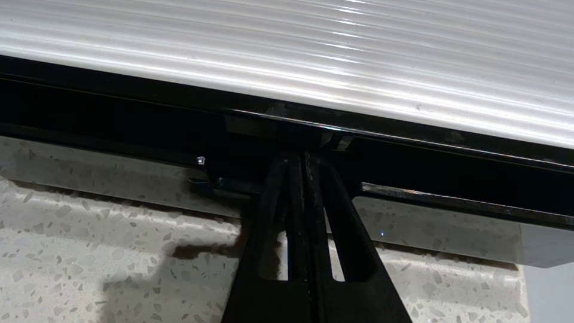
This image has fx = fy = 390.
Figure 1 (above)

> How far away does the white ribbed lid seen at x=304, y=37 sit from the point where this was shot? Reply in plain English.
The z-distance from the camera to the white ribbed lid seen at x=304, y=37 is 11.8 centimeters.
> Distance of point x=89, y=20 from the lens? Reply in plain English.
The scene depth at point x=89, y=20 is 11.4 centimeters.
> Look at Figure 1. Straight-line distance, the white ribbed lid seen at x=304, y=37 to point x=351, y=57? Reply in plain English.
The real-world distance between the white ribbed lid seen at x=304, y=37 and point x=351, y=57 is approximately 1.5 centimeters.
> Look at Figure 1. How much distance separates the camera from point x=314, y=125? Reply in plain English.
Looking through the camera, point x=314, y=125 is about 10.3 centimeters away.
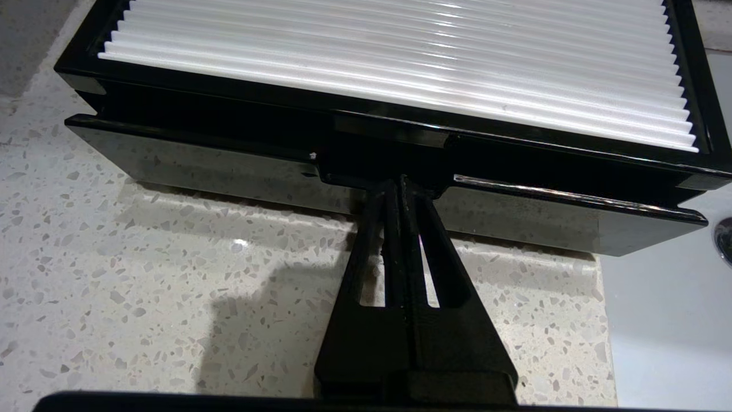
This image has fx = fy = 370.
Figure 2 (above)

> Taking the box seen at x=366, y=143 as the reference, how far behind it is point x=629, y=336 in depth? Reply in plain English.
The front-to-back separation from the box seen at x=366, y=143 back to point x=629, y=336 is 16.5 centimeters.
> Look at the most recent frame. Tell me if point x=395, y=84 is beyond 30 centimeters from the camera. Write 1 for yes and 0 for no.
0
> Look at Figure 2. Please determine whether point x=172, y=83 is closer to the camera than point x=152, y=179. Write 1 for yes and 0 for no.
1
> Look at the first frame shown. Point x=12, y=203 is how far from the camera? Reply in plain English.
Measured from the camera, point x=12, y=203 is 15.3 centimeters away.
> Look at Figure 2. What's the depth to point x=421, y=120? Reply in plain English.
The distance from the camera to point x=421, y=120 is 11.3 centimeters.
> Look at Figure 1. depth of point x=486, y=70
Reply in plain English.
The distance from the camera to point x=486, y=70 is 12.0 centimeters.
